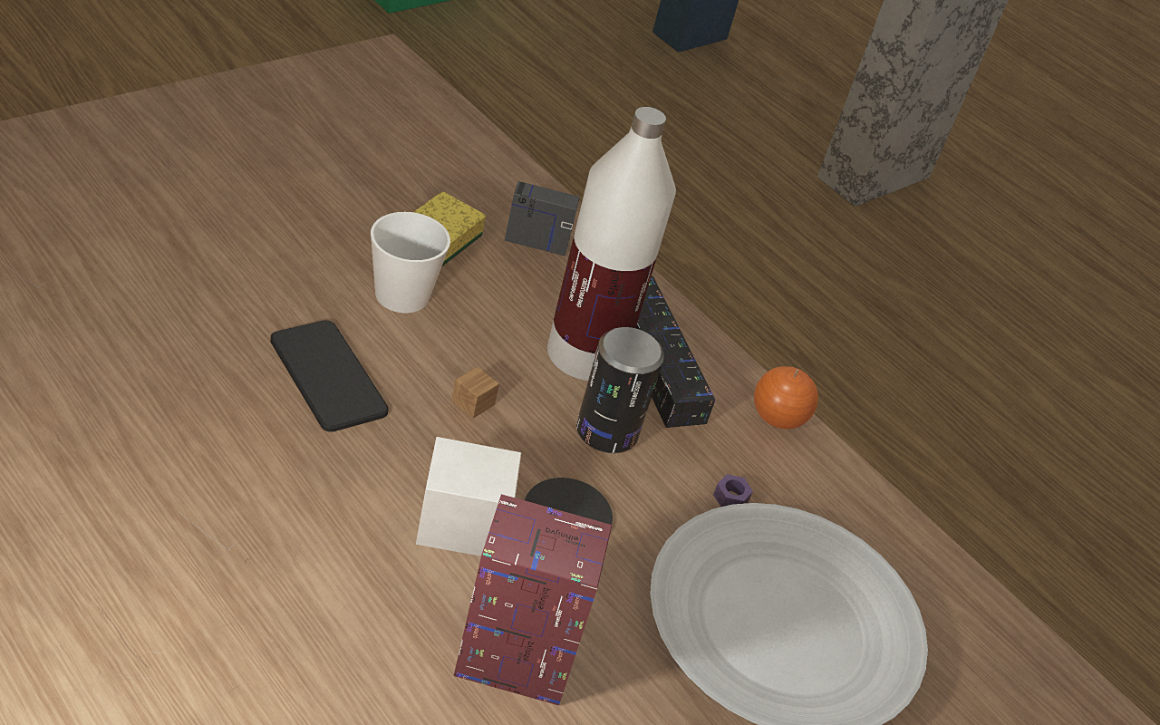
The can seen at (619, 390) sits 1.37m from the camera.
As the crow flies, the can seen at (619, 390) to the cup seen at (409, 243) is 0.33m.
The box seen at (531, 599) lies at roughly 1.12m from the camera.
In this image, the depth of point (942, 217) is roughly 3.53m.
